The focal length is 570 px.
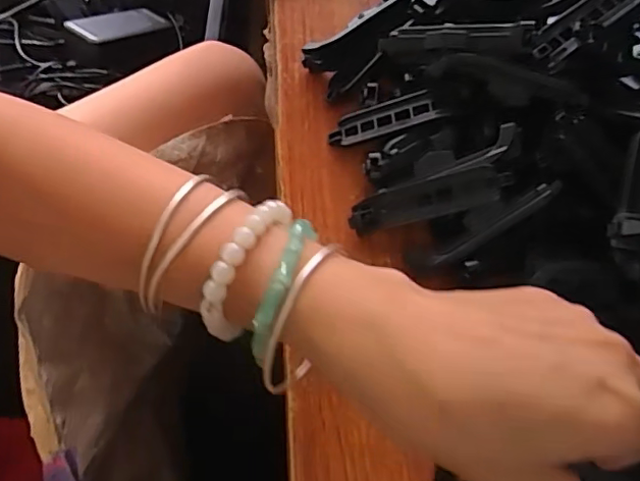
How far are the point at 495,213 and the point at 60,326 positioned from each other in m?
0.26

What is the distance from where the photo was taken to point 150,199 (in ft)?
0.71

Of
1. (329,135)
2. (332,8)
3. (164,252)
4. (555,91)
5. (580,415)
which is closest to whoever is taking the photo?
(580,415)

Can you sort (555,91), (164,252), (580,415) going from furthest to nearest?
(555,91), (164,252), (580,415)

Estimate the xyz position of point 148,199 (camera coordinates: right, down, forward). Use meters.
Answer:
(-0.065, -0.016, 0.216)

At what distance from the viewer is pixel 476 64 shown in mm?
272

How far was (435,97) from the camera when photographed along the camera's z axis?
28.1 cm

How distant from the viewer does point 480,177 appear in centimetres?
26.1

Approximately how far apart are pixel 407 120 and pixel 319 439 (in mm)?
157

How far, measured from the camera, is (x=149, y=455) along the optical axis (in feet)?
1.40

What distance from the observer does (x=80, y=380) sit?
33.4 cm

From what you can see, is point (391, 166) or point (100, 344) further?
point (100, 344)

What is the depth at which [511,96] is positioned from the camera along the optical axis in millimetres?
272

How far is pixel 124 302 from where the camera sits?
40.2cm

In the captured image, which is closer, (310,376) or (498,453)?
(498,453)

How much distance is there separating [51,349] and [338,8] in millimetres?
262

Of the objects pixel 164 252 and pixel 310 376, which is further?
pixel 310 376

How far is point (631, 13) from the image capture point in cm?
28.0

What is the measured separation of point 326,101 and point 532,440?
0.666ft

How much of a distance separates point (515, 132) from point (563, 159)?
0.03 m

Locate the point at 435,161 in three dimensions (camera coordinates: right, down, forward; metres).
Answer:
(0.056, -0.038, 0.275)

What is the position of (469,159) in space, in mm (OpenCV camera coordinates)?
(70, -38, 267)

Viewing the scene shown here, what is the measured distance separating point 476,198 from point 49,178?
0.18 meters
